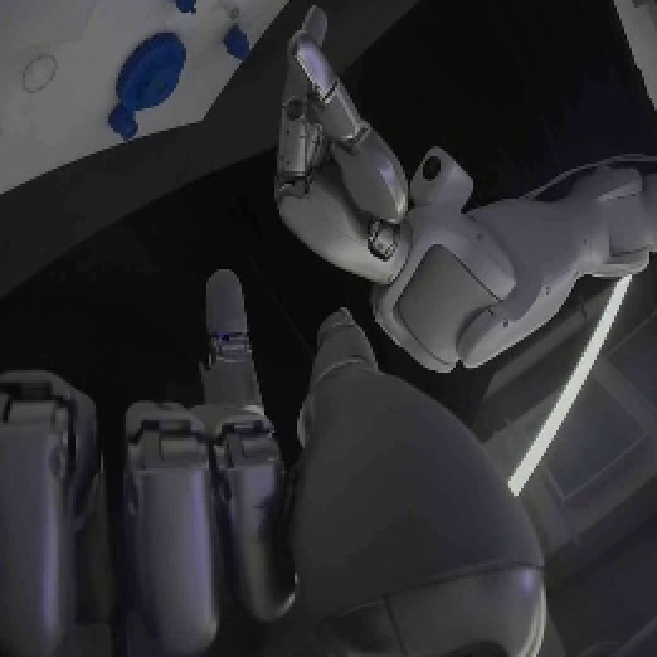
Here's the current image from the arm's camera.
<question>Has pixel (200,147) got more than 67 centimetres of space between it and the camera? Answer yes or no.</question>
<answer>no</answer>
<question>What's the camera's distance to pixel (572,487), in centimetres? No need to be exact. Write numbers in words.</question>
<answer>two hundred three centimetres</answer>
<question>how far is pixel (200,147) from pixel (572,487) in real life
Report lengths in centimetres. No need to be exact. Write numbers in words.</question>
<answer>two hundred seventy-eight centimetres</answer>
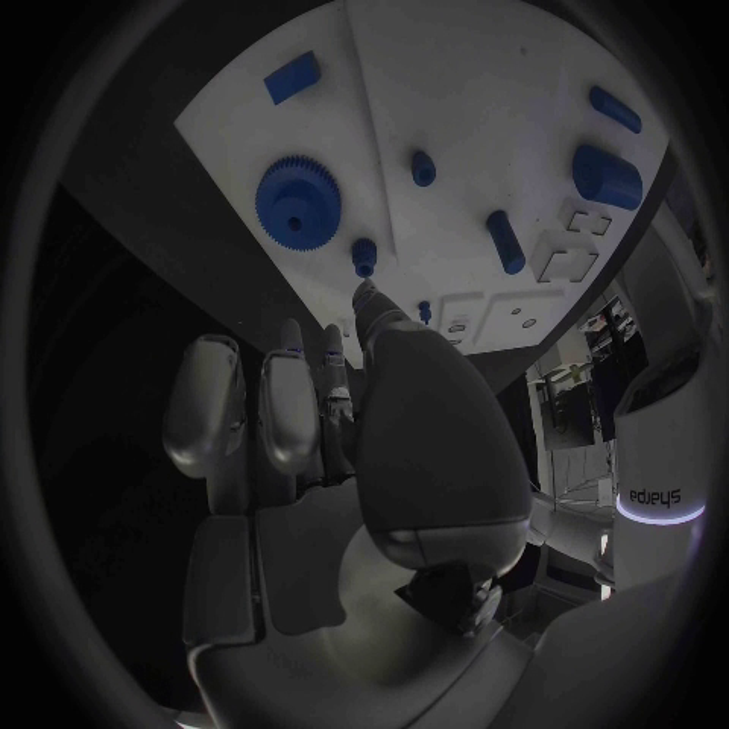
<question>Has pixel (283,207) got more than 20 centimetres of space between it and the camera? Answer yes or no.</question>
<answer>no</answer>
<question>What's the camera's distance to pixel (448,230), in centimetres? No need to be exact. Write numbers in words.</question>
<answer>thirteen centimetres</answer>
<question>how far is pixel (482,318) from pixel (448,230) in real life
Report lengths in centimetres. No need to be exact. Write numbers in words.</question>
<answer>sixteen centimetres</answer>
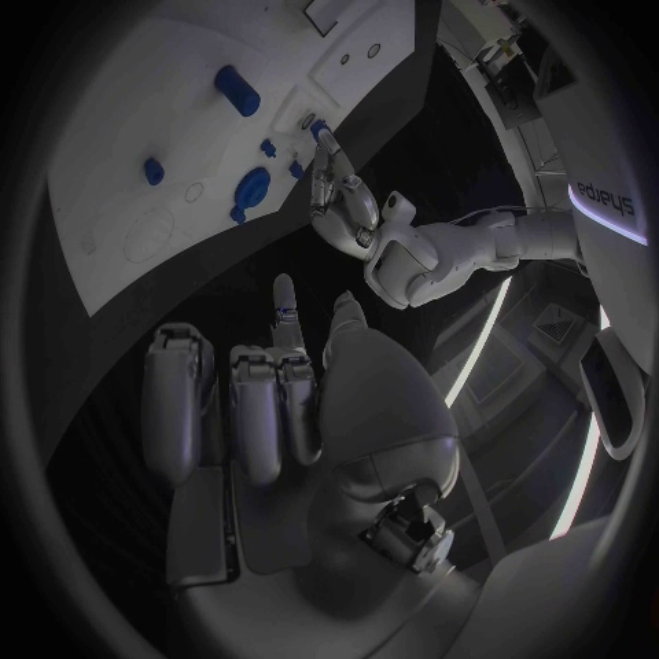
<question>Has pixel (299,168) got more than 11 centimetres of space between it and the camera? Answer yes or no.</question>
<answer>yes</answer>
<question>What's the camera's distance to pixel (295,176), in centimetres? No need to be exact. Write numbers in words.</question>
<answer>twenty-eight centimetres</answer>
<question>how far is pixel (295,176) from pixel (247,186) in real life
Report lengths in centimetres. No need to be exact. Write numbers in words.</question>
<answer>eleven centimetres</answer>
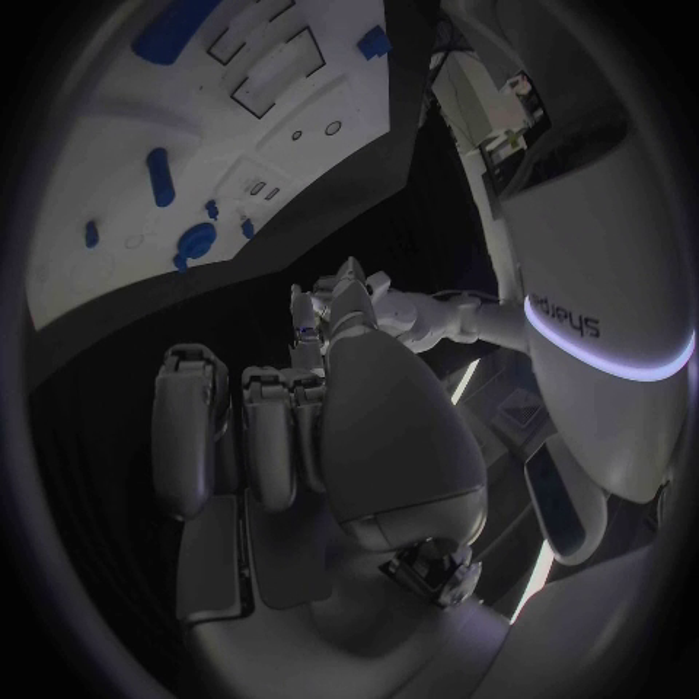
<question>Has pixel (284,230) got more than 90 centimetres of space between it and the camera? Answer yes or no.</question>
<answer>no</answer>
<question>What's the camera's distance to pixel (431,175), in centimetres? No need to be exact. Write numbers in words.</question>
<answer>one hundred eight centimetres</answer>
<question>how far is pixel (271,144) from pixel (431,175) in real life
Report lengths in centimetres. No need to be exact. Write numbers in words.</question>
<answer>one hundred forty centimetres</answer>
